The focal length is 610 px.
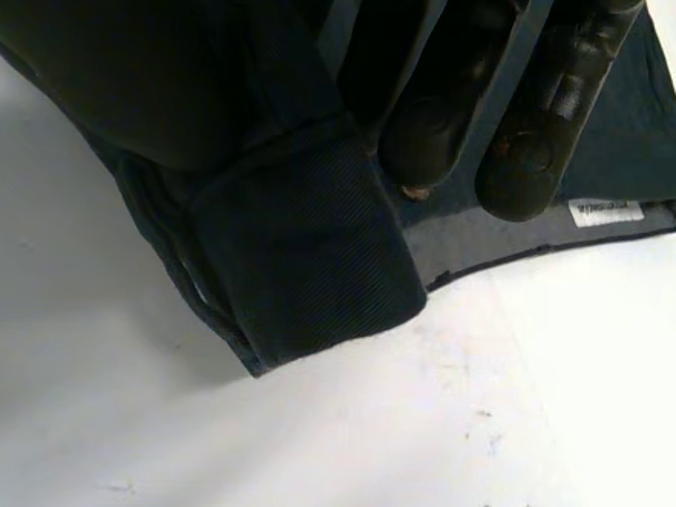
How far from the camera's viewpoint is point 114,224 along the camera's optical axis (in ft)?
0.564

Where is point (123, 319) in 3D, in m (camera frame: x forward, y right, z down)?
(0.169, -0.060, 0.018)

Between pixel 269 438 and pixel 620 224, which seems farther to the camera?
pixel 620 224

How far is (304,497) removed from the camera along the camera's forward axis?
0.191 metres

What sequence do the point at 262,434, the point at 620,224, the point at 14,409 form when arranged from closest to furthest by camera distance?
the point at 14,409
the point at 262,434
the point at 620,224

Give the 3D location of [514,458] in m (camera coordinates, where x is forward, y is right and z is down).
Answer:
(0.247, 0.070, 0.081)

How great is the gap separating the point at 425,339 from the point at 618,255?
153 mm

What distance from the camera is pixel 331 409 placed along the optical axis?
202mm

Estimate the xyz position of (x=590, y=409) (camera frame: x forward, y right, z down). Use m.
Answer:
(0.283, 0.116, 0.071)

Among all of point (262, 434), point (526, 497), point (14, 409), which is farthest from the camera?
point (526, 497)

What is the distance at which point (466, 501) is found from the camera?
0.228 meters

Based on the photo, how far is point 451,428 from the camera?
23.1 cm

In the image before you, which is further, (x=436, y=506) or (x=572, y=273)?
(x=572, y=273)

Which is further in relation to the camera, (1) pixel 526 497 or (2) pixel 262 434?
(1) pixel 526 497

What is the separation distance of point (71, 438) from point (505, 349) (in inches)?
6.71

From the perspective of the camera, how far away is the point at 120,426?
164mm

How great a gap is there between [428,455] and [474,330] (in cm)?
5.4

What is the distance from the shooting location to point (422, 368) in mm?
228

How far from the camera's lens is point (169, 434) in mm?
171

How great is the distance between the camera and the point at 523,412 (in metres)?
0.256

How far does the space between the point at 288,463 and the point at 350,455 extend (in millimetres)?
23

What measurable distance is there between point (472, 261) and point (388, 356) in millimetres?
59

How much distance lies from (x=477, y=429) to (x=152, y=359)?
130 mm
